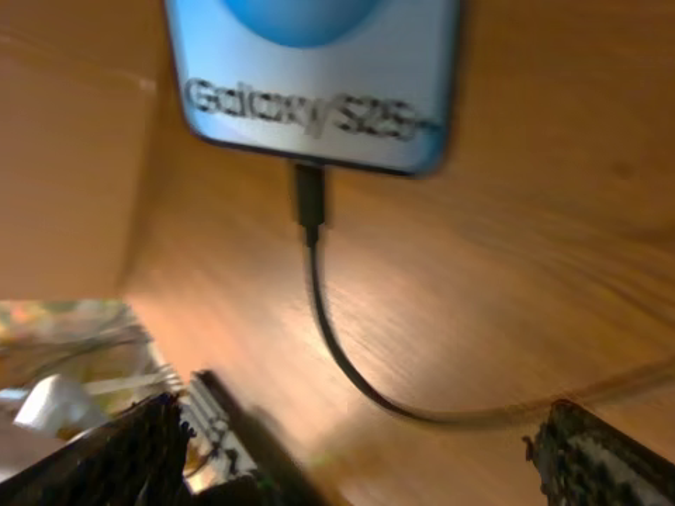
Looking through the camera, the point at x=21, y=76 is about 639 mm away.
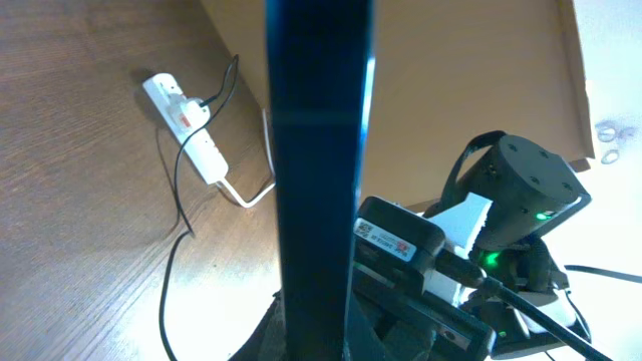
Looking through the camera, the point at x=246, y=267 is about 627 mm away.
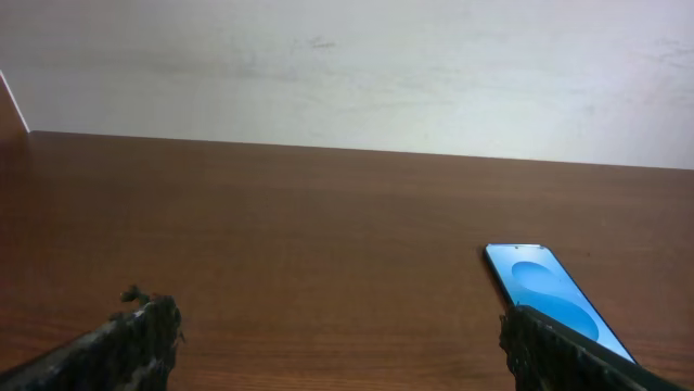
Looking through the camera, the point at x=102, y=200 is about 447 mm away.
